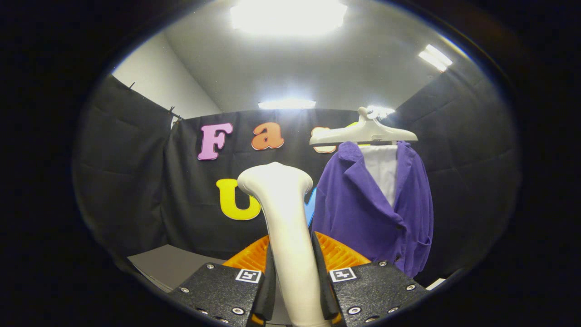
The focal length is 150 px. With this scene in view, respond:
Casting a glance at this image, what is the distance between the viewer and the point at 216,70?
1.441m

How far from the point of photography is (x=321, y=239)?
11.5cm

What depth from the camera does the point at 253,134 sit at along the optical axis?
1050 mm

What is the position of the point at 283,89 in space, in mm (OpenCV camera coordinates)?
(-194, -1579, 2224)

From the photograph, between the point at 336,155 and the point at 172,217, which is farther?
the point at 172,217

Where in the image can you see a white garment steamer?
[285, 218]

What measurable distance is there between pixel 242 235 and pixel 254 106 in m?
2.744

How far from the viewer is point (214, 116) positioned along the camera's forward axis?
1.022 metres

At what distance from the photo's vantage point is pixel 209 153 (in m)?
0.930

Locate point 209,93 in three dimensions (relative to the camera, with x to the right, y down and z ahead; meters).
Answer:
(-1.502, -1.528, 1.978)

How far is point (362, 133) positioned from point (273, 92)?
241.7 cm

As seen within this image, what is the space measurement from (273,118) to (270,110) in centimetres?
9.6

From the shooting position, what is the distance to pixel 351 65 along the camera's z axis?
1500 millimetres

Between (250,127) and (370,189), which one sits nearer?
(370,189)

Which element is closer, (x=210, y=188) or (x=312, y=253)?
(x=312, y=253)

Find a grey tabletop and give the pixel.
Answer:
[169,266]

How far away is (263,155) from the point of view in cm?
100.3

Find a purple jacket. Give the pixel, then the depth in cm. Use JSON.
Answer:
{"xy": [363, 208], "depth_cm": 32.4}

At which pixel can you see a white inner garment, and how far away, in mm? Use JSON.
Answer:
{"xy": [383, 168], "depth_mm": 368}

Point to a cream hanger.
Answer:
(363, 133)

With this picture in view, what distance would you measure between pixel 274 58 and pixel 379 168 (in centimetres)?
207.0

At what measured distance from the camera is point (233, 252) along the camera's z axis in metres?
0.758
